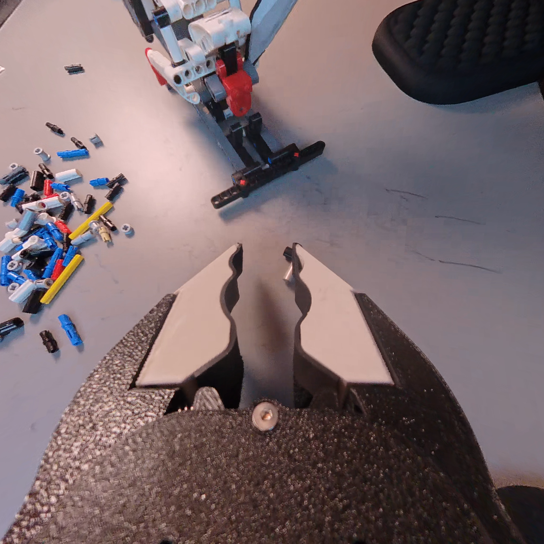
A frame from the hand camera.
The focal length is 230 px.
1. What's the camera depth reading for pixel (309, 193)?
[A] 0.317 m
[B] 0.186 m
[B]
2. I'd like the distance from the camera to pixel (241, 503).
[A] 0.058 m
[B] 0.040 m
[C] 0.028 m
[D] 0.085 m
[B]
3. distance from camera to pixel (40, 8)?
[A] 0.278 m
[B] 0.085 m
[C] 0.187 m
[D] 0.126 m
[A]
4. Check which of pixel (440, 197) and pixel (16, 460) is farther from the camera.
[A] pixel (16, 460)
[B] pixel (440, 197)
[B]
